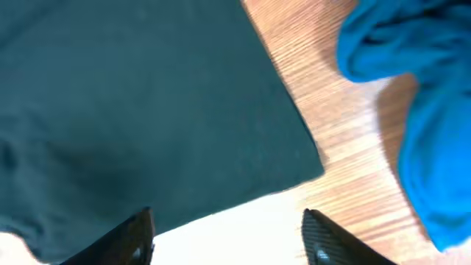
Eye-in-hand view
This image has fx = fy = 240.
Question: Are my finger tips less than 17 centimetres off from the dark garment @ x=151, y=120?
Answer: Nope.

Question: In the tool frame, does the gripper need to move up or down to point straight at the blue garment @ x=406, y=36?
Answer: Up.

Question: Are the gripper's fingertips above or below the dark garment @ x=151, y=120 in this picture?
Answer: Below.

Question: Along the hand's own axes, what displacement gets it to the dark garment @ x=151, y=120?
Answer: Left 10.8 centimetres, down 4.4 centimetres and forward 21.6 centimetres.

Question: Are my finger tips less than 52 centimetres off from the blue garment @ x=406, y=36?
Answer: Yep.

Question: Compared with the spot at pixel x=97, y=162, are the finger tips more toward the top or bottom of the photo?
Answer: Bottom.

